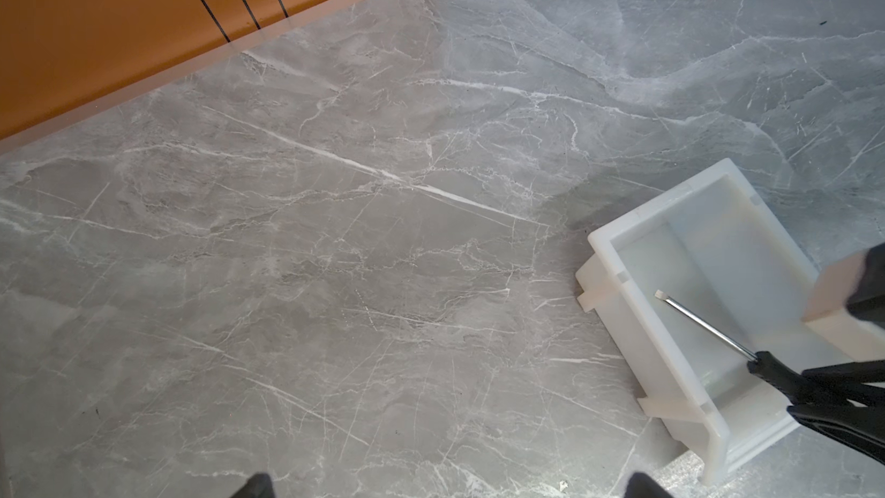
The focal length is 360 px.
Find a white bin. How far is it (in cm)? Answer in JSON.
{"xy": [702, 245], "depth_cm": 30.9}
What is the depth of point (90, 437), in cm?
30.1
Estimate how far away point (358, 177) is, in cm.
35.4
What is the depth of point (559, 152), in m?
0.355
